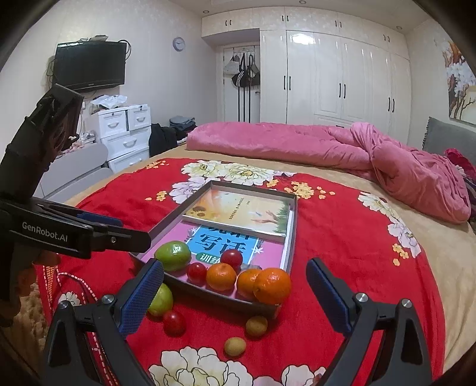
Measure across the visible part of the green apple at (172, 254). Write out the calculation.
True span: about 4.2 cm
Edges: (166, 242), (180, 269)
Apparent span = sqrt((180 - 166)^2 + (269 - 242)^2) = 30 px
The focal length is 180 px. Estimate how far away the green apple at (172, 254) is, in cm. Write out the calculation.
Depth = focal length * true span / apparent span = 180 * 4.2 / 30 = 25.2 cm
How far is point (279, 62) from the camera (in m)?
1.97
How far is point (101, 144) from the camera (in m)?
1.01
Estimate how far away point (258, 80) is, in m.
2.68
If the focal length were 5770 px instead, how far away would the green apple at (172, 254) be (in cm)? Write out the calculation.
Depth = focal length * true span / apparent span = 5770 * 4.2 / 30 = 807.8 cm
